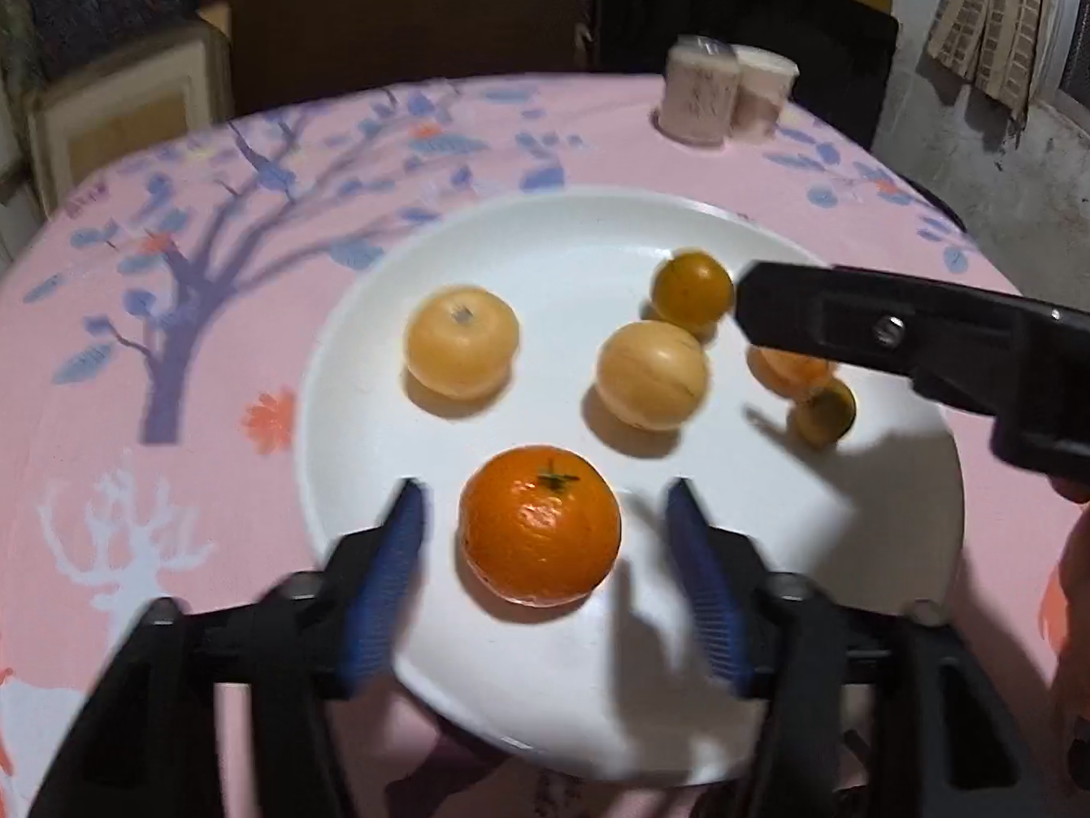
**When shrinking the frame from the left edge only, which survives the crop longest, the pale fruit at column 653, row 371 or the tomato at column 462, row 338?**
the pale fruit

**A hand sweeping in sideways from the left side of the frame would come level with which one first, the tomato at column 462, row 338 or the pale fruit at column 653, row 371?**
the tomato

